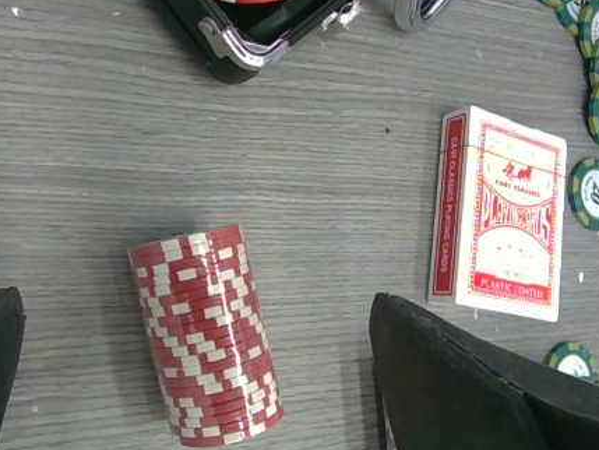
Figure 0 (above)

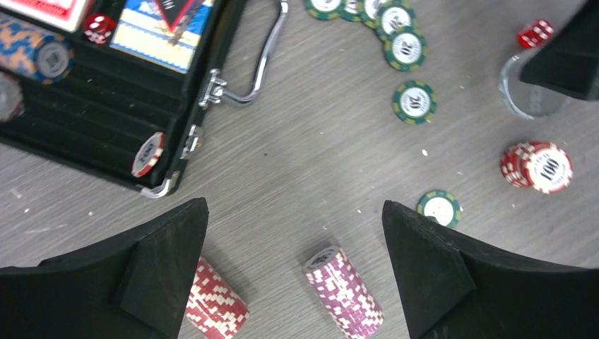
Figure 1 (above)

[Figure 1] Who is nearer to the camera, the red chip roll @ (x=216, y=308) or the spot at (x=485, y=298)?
Of the red chip roll @ (x=216, y=308) and the spot at (x=485, y=298), the lower depth value goes to the spot at (x=485, y=298).
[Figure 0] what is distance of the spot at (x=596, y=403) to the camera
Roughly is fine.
Judging by eye, the spot at (x=596, y=403) is 9 cm from the camera.
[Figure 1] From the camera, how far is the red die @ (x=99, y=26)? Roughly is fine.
The distance from the camera to the red die @ (x=99, y=26) is 24 cm.
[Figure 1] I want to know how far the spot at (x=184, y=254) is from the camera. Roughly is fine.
The range from the camera to the spot at (x=184, y=254) is 12 cm.
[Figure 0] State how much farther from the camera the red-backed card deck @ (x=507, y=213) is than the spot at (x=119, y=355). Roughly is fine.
Behind the spot at (x=119, y=355), at a greater camera distance, sits the red-backed card deck @ (x=507, y=213), by 9 cm.
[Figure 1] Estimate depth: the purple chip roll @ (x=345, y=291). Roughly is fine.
The camera depth at the purple chip roll @ (x=345, y=291) is 24 cm.
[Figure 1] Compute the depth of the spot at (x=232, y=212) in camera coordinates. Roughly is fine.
The picture puts the spot at (x=232, y=212) at a depth of 27 cm.
